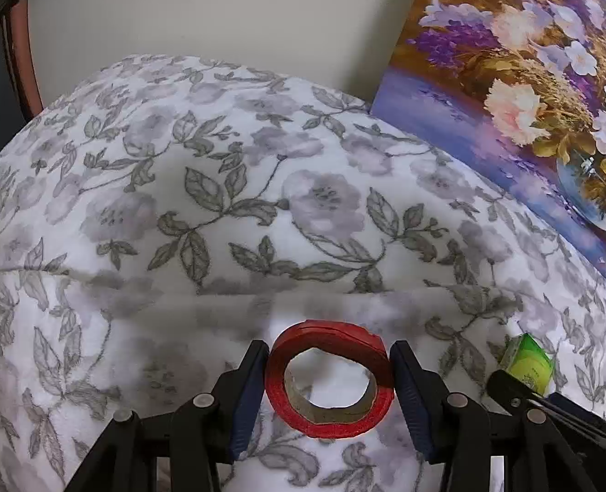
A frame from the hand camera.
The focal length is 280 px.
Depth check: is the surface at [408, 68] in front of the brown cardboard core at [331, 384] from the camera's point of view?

nope

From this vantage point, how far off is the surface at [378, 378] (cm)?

9.9

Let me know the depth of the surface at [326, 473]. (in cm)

12.0

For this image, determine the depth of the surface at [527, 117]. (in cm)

21.6

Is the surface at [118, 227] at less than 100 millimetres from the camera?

nope

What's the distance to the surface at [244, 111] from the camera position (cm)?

28.1

